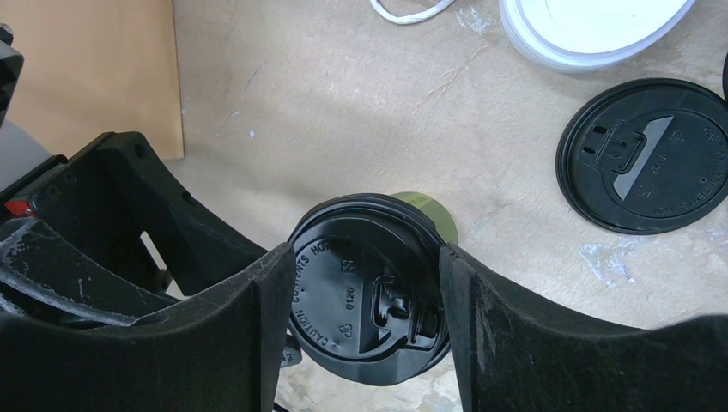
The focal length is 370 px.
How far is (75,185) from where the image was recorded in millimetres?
156

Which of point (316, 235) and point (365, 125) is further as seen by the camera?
point (365, 125)

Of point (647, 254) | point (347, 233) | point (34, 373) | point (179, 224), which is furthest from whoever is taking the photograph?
point (647, 254)

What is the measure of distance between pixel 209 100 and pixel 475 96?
21.1 cm

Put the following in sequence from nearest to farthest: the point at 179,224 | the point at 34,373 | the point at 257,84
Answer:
the point at 34,373 < the point at 179,224 < the point at 257,84

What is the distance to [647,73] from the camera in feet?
0.68

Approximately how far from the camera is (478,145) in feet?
0.81

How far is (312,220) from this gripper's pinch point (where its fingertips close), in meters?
0.03

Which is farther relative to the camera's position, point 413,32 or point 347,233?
point 413,32

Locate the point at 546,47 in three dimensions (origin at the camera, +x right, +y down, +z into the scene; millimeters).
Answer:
(91, -85, 191)

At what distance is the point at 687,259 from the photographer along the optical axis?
0.22 m

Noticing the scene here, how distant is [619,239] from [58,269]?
0.922 ft

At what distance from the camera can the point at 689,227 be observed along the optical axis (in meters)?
0.22

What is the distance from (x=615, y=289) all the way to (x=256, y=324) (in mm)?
234

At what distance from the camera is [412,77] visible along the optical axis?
250 mm

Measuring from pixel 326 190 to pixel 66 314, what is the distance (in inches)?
7.10

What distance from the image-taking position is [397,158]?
26.5 cm

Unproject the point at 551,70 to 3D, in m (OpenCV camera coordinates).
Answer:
(0.105, -0.083, 0.216)

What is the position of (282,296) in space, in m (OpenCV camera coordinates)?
(-0.030, 0.029, 0.127)

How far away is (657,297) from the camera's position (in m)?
0.23

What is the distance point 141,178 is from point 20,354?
0.518ft

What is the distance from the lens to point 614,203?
0.21m

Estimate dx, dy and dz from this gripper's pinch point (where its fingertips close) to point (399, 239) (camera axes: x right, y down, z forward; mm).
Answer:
(13, -4, 2)

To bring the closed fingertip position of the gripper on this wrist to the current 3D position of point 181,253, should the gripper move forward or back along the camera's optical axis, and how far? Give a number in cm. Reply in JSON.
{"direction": "forward", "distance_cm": 4.7}

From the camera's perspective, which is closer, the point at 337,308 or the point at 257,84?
the point at 337,308

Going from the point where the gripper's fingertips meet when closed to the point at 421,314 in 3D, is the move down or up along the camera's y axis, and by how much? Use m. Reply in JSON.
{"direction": "down", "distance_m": 0.028}

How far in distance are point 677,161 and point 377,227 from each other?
17.3 cm
